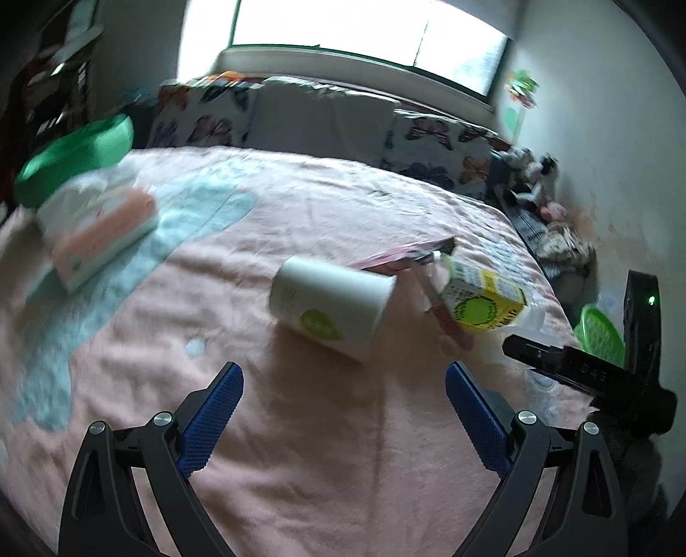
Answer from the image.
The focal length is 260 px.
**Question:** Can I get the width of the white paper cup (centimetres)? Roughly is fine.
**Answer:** around 6 centimeters

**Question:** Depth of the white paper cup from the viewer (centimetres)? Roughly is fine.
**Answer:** around 18 centimeters

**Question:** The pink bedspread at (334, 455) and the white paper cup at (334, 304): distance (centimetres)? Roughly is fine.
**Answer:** around 11 centimeters

